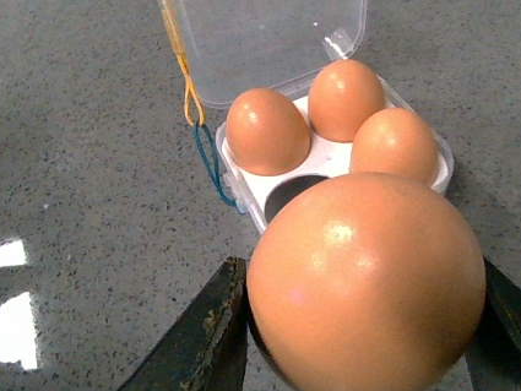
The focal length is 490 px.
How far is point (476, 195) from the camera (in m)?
0.256
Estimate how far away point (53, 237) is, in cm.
26.7
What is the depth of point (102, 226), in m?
0.269
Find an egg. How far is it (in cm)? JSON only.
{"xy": [368, 282], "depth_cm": 7.4}
